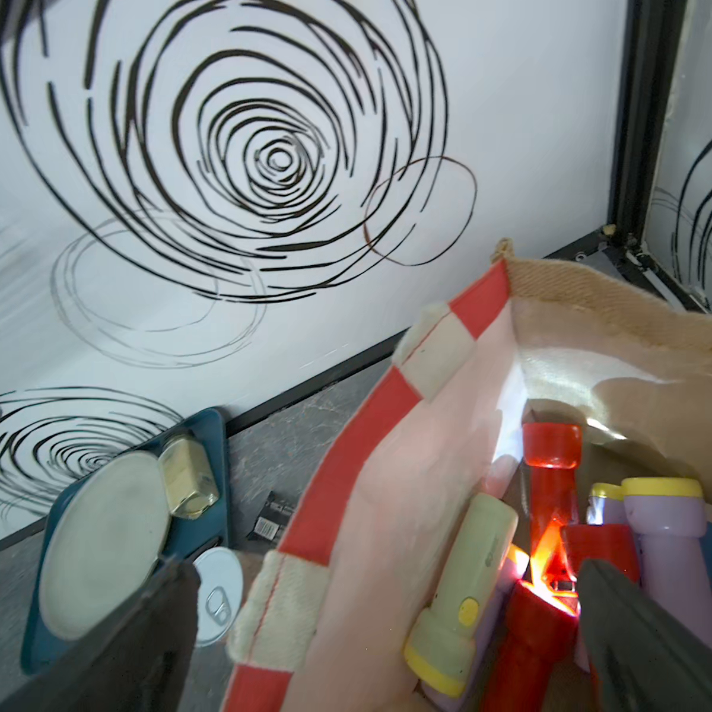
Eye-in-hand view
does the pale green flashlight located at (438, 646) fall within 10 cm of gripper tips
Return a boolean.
false
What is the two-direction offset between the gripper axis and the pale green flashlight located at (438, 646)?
Right: 3.2 cm and down: 19.4 cm.
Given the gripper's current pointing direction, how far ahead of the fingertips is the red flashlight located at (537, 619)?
10.9 cm.
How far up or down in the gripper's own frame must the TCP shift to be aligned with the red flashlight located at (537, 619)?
Down: 18.8 cm.
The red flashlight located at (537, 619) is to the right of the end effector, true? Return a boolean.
true
